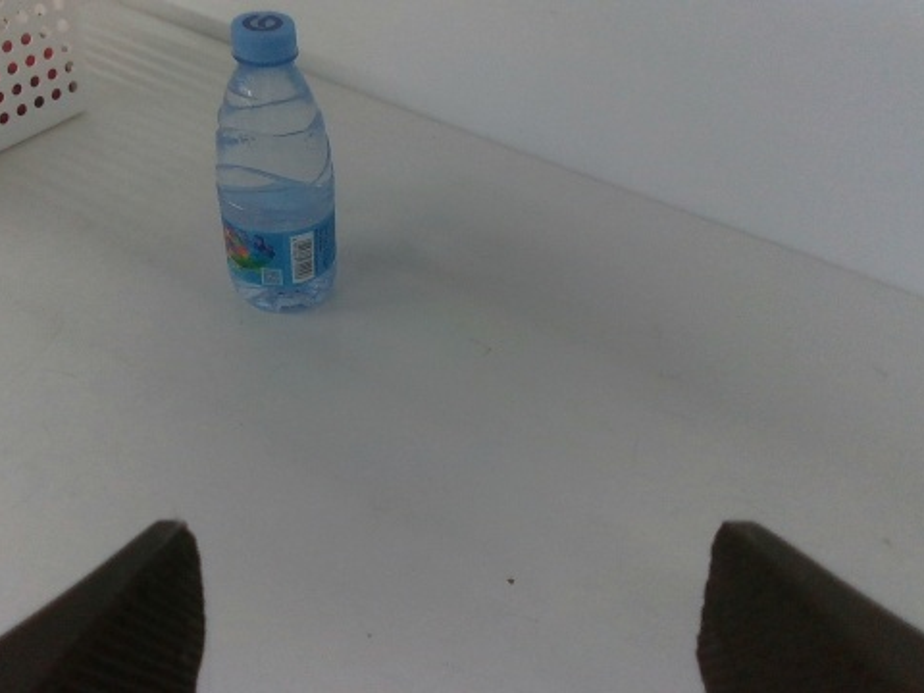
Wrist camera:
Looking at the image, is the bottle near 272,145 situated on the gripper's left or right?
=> Left.
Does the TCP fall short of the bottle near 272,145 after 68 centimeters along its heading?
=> No.
